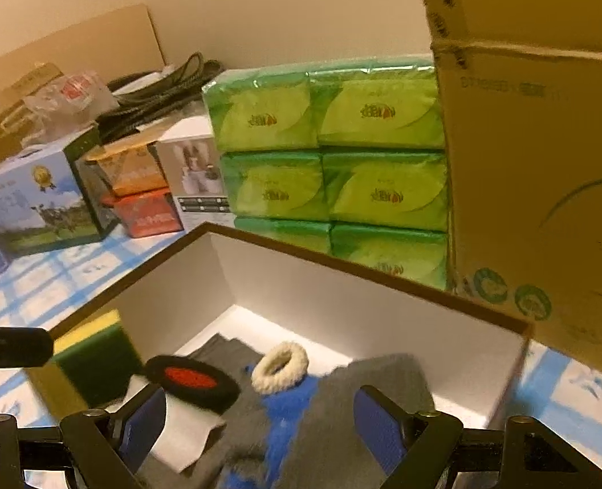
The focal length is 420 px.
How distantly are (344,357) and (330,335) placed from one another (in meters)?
0.026

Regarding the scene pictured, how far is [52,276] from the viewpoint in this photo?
67.9 centimetres

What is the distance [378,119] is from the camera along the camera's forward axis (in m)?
0.390

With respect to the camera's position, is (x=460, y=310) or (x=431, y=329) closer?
(x=460, y=310)

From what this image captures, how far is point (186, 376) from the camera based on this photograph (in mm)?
358

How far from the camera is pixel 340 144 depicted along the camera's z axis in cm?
42.0

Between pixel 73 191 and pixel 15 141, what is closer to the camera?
pixel 73 191

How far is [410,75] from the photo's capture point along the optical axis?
0.356 meters

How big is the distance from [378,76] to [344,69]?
3.6cm

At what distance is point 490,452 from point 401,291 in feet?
0.759

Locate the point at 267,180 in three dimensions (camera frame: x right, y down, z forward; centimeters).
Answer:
(-3.7, -7.2, 47.9)

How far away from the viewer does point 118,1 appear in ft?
4.782

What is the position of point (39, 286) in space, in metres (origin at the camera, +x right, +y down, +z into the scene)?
(-0.463, 0.067, 0.658)

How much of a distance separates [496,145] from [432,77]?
86 mm

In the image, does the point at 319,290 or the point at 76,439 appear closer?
the point at 76,439

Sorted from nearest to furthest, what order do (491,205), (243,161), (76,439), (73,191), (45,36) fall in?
1. (76,439)
2. (491,205)
3. (243,161)
4. (73,191)
5. (45,36)

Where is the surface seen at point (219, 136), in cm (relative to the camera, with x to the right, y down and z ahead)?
(-9.2, -12.6, 47.9)

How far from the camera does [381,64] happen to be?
374 mm

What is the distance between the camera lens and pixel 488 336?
27.0 cm

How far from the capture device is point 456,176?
1.182ft

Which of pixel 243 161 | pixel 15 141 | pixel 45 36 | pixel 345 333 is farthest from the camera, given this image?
pixel 45 36

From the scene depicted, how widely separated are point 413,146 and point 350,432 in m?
0.260

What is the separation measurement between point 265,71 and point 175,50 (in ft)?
4.429
